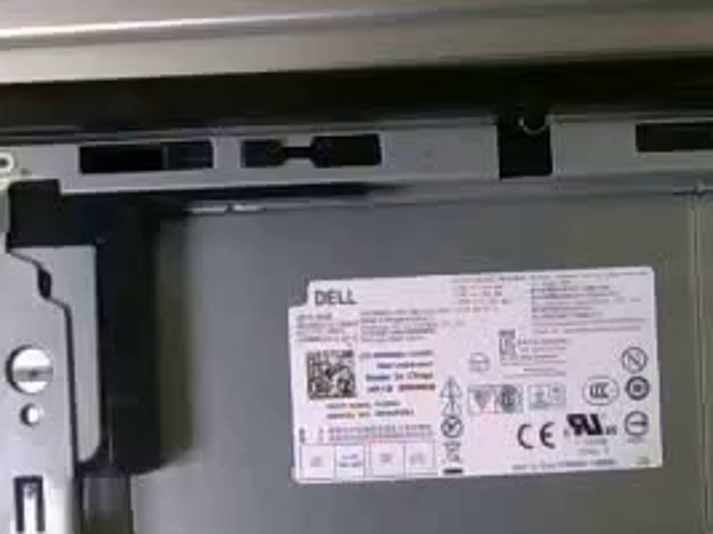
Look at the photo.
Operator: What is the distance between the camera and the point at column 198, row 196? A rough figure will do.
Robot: about 22 cm
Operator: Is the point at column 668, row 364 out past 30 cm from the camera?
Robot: no
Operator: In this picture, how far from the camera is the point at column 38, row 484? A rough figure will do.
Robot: about 20 cm
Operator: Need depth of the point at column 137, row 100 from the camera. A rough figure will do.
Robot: about 22 cm
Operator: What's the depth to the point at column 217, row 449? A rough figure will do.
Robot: about 22 cm
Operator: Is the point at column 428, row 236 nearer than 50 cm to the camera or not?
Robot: yes
